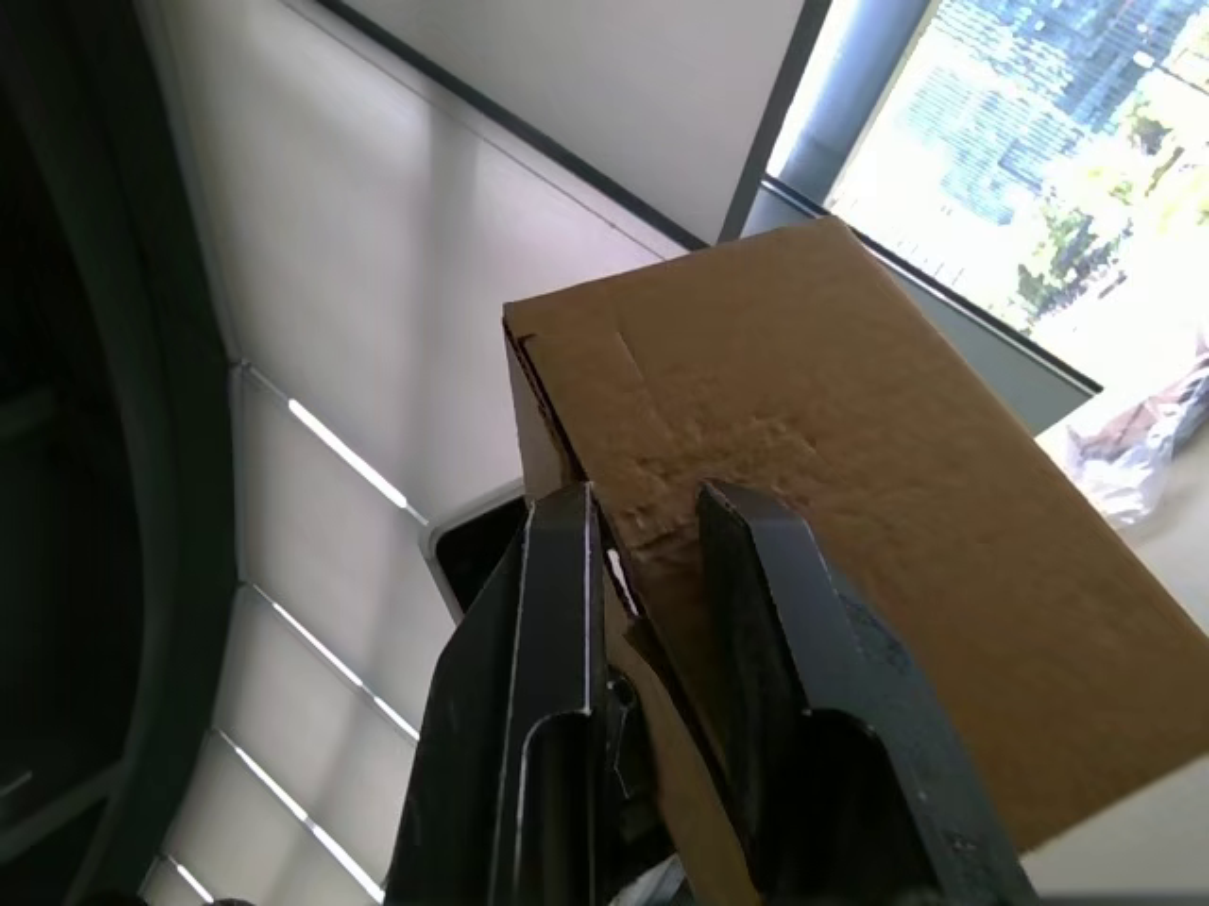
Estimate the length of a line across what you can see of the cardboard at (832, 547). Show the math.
Physical size ≈ 10.2 cm
Edges: (600, 282), (1074, 823)
Apparent size = √((1074 − 600)² + (823 − 282)²) = 719 px
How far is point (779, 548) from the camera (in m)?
0.078
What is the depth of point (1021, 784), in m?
0.091
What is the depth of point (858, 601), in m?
0.072
